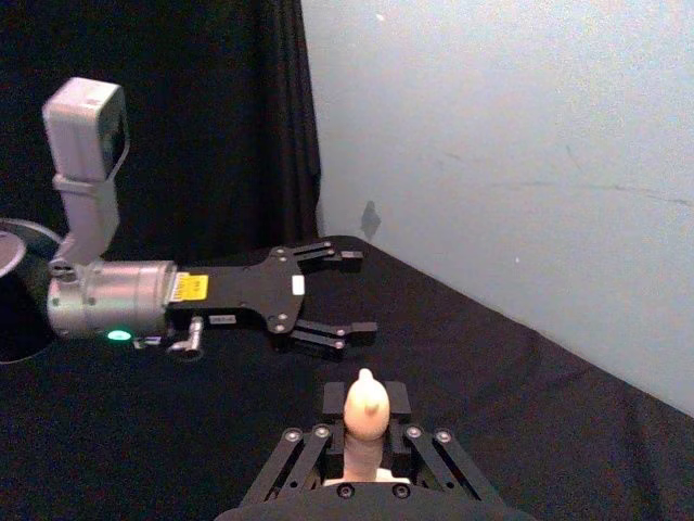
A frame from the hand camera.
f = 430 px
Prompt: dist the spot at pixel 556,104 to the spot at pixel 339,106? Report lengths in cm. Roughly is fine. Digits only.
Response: 46

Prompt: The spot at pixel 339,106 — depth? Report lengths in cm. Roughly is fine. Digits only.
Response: 80

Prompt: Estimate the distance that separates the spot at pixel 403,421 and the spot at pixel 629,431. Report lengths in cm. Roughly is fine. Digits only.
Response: 30

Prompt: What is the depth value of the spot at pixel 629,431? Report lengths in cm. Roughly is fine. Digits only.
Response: 34

